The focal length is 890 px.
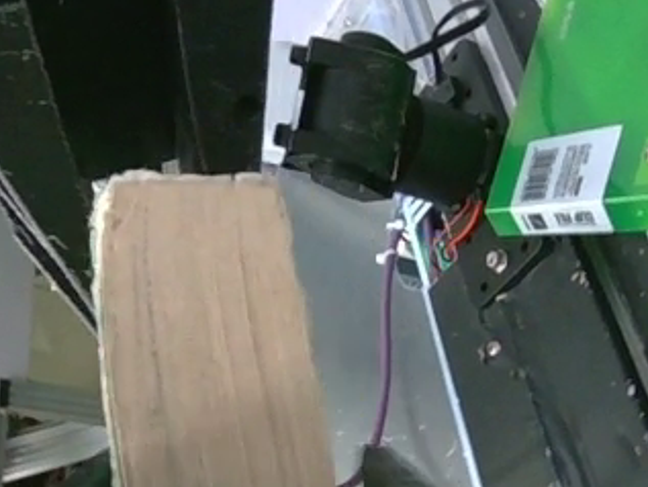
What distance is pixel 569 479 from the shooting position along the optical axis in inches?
18.62

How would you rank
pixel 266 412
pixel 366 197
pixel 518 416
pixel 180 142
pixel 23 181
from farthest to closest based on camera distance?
pixel 366 197, pixel 518 416, pixel 180 142, pixel 23 181, pixel 266 412

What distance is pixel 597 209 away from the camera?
480 millimetres

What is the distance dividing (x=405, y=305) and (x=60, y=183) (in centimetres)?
47.0

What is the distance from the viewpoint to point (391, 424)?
0.631 m

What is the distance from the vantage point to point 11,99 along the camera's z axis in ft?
0.590

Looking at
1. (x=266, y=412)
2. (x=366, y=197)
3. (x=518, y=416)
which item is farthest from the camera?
(x=366, y=197)

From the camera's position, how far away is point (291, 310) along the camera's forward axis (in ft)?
0.382

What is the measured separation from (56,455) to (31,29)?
2573 mm

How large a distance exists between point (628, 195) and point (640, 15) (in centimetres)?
10.9

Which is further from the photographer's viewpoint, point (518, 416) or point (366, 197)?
point (366, 197)

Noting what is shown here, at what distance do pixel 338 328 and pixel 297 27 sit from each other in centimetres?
32.1

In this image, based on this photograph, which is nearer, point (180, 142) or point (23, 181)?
point (23, 181)

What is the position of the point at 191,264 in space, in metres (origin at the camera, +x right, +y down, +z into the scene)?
(-0.018, 0.003, 0.116)

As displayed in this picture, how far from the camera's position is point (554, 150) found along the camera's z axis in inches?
20.66

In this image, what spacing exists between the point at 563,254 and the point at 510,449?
116mm

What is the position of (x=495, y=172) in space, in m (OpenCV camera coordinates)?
(0.109, -0.044, 0.591)

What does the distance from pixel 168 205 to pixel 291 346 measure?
0.025 meters

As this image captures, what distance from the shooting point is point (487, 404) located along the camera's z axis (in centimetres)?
54.3

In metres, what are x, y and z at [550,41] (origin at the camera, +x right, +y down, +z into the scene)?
(0.136, -0.120, 0.564)

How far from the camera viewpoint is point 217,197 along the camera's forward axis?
0.395ft

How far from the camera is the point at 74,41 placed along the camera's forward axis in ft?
0.632
